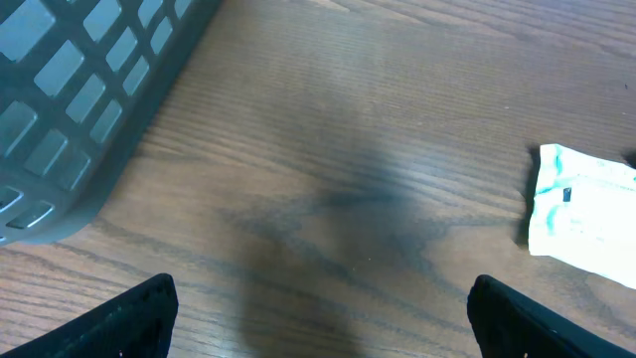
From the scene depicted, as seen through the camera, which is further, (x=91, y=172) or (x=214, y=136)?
(x=214, y=136)

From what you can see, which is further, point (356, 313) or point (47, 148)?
point (356, 313)

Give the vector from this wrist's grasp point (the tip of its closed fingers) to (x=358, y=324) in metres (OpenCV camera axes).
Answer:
(0.025, 0.057, 0.107)

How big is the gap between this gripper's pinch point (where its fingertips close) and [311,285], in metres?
0.120

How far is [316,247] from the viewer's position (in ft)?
0.721

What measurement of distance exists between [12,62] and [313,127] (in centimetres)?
17.4

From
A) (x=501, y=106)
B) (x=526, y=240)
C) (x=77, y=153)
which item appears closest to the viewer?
(x=77, y=153)

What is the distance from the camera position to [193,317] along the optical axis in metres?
0.200

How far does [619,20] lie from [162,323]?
453 millimetres

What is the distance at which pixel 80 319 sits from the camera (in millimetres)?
67

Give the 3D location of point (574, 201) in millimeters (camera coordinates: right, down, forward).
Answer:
(171, 14, 214)

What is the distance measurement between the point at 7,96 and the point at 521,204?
29.8 cm

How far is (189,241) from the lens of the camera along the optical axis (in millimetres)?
218

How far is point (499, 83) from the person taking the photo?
0.280m

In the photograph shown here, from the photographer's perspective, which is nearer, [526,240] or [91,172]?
[91,172]

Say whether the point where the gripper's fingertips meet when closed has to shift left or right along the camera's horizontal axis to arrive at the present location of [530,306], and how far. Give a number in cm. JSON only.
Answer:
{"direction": "right", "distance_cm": 4.7}

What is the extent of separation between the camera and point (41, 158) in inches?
6.14

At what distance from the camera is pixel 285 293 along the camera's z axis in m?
0.208

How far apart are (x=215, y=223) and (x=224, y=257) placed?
25mm

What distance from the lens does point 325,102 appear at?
0.868ft

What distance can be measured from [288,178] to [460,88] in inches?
6.62

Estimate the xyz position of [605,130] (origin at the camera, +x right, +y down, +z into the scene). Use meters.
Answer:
(0.237, -0.041, 0.265)

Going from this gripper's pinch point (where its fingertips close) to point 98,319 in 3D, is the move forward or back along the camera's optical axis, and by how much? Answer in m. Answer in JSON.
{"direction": "back", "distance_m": 0.028}

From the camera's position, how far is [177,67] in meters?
0.261

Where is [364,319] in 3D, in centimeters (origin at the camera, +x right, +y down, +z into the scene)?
(2.8, 8.8, 20.3)

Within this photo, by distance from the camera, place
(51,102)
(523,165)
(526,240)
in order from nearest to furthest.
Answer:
(51,102)
(526,240)
(523,165)

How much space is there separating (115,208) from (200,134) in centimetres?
7.9
